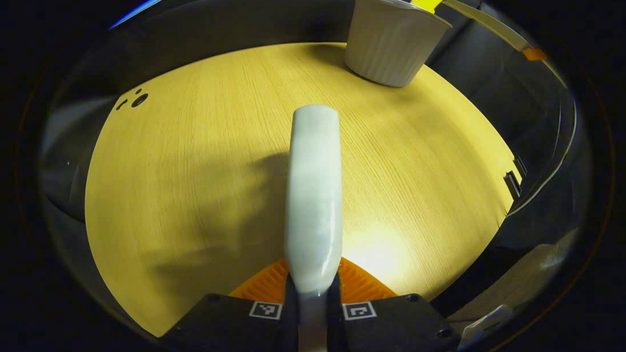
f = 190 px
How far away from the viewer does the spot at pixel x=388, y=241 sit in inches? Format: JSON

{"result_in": 7.8}

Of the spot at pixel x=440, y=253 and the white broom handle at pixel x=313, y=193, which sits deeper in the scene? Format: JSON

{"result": "spot at pixel x=440, y=253"}

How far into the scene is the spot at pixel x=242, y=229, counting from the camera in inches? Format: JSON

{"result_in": 7.3}

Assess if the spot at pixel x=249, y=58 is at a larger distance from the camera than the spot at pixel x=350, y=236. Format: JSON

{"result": true}

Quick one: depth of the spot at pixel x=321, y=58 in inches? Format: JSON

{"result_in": 14.2}

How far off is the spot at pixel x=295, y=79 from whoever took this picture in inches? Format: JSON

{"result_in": 12.0}

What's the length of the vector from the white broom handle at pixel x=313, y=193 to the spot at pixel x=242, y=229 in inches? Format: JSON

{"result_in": 4.7}

